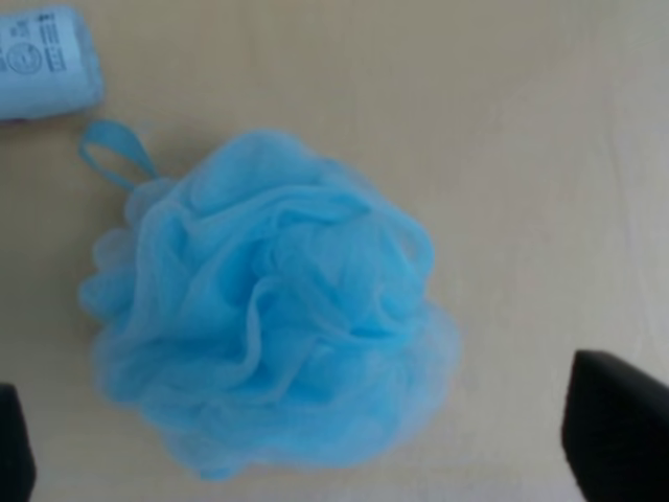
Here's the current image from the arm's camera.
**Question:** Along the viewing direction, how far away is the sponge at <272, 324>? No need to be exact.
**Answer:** 9 inches, roughly.

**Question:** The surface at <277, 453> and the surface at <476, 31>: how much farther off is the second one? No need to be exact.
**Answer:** The gap is 6 inches.

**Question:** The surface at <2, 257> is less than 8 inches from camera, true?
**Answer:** Nope.

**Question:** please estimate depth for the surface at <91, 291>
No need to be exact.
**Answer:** Approximately 10 inches.

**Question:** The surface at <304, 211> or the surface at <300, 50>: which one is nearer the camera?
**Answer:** The surface at <304, 211> is closer to the camera.

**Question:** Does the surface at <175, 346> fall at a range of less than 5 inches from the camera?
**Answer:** Nope.

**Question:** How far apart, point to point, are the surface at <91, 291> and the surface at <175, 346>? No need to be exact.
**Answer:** About 2 inches apart.

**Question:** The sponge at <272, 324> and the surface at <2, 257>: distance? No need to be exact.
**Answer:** It's about 7 inches.

